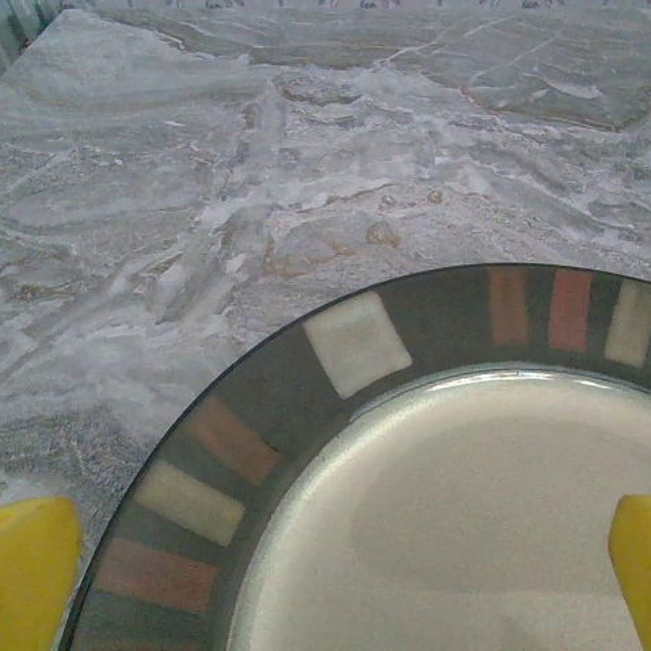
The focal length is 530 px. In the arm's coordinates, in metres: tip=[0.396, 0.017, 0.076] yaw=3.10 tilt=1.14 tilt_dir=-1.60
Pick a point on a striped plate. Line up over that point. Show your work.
Striped plate: pixel (438, 407)
Spot straight below the gripper: (348, 595)
Error right in the image ≈ 0.027 m
Error up in the image ≈ 0.050 m
Image right, in the arm's axes = (cos(yaw), sin(yaw)) = (cos(3.10), sin(3.10)) = (-0.999, 0.042)
Image up, in the arm's axes = (-sin(yaw), cos(yaw)) = (-0.042, -0.999)
Move = error right × image right + error up × image up = 0.027 × (-0.999, 0.042) + 0.050 × (-0.042, -0.999) = (-0.029, -0.049) m
Goal = tip + move = (0.396, 0.017) + (-0.029, -0.049) = (0.367, -0.032) m
Distance to move = √((-0.029)² + (-0.049)²) = 0.057 m
Already lined up (within 0.02 m)? 0.057 ≥ 0.02, so no
